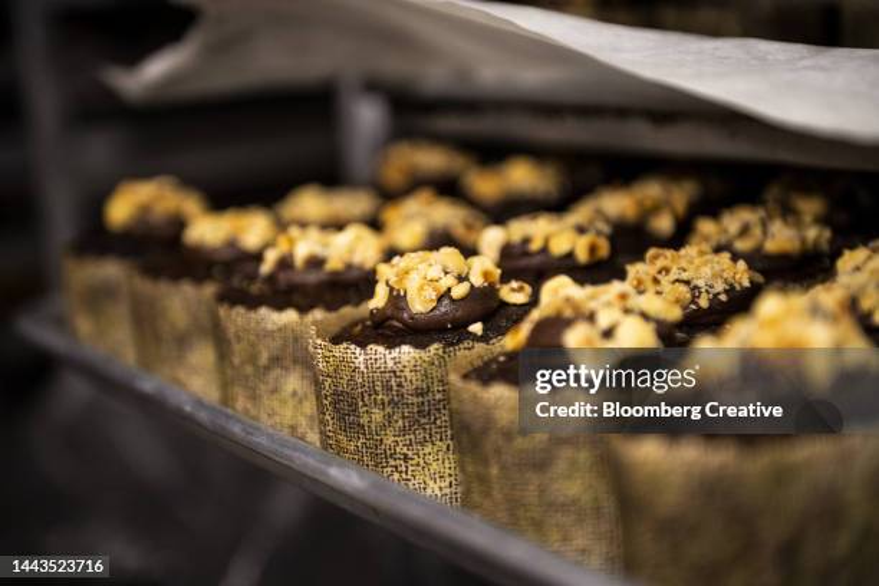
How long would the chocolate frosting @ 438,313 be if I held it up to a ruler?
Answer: ~1.8 inches
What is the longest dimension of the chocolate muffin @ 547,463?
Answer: ~3.1 inches
